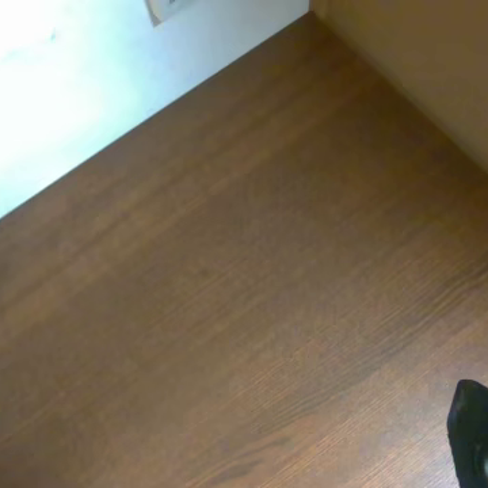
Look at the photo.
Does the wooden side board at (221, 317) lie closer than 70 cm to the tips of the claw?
yes
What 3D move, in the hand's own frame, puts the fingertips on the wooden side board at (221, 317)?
0.6 cm left, 21.4 cm down, 34.7 cm forward
